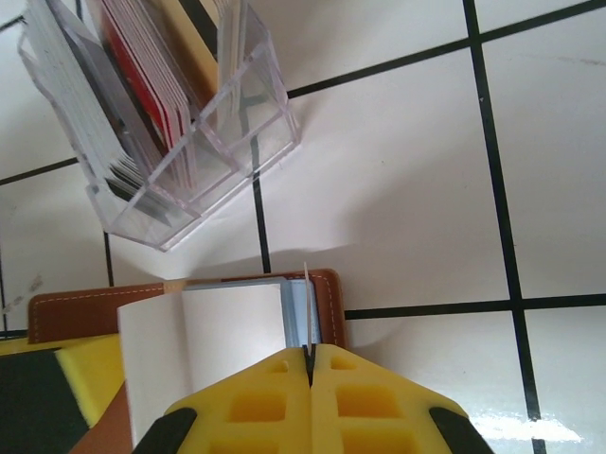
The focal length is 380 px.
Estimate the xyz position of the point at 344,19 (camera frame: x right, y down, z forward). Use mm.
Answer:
(18, -91, 159)

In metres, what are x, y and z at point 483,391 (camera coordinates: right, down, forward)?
(0.068, 0.060, 0.140)

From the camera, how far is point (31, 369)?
0.457ft

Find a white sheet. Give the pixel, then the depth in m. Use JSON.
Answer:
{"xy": [219, 341], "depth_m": 0.160}

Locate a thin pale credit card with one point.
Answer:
(308, 314)

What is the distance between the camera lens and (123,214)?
0.466 feet

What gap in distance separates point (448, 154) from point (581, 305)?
70 mm

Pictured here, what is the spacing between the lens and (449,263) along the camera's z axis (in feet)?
0.472

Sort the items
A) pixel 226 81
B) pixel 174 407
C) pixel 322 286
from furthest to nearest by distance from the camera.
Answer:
pixel 322 286 → pixel 226 81 → pixel 174 407

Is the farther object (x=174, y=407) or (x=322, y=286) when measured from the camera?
(x=322, y=286)

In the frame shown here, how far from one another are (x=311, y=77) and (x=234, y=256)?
90 mm

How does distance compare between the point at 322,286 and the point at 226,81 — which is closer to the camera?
the point at 226,81

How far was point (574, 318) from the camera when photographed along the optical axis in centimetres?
12.9

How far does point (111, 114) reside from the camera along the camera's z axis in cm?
13.9

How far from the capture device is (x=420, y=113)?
14.8 centimetres

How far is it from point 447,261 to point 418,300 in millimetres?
19

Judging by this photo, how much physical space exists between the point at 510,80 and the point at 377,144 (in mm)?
53

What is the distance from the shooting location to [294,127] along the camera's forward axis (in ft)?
0.524

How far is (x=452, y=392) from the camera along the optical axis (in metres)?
0.144
